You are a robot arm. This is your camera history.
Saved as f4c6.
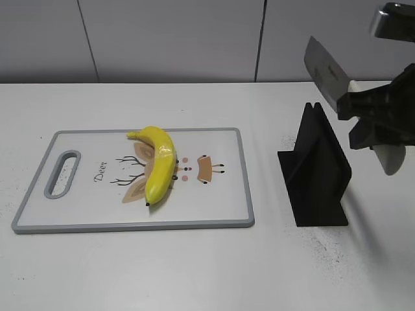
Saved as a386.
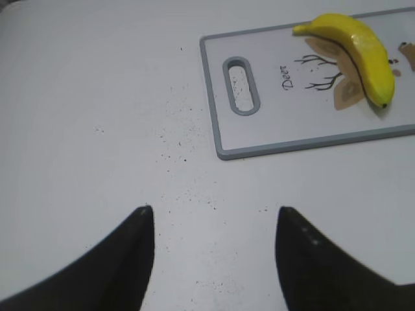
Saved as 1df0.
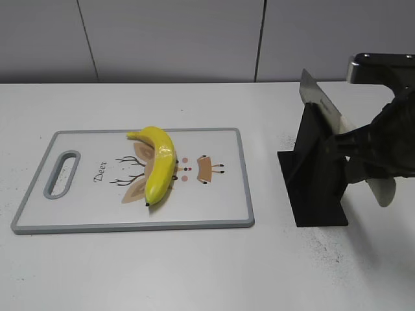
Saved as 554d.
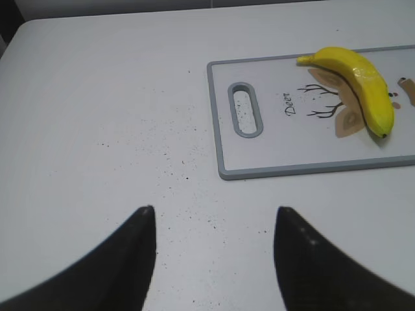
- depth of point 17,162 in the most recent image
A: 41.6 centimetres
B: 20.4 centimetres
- A
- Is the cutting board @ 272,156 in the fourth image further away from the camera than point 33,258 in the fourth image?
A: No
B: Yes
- B
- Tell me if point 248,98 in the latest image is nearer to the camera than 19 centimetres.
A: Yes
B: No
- B
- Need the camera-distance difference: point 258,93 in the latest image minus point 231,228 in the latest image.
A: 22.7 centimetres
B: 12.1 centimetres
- B
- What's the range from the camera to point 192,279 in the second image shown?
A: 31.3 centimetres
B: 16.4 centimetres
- A
